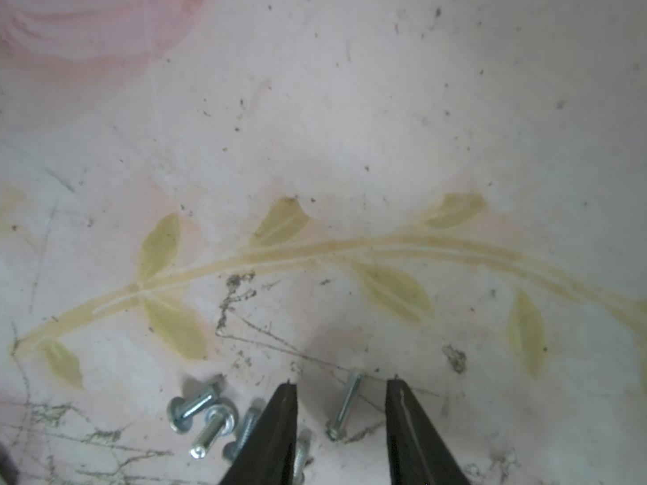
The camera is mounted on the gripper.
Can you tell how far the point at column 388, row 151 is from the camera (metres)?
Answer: approx. 0.09 m
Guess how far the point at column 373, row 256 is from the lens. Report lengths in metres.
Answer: approx. 0.10 m
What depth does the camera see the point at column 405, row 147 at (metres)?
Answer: approx. 0.09 m
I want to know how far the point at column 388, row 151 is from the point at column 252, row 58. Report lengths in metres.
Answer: approx. 0.05 m
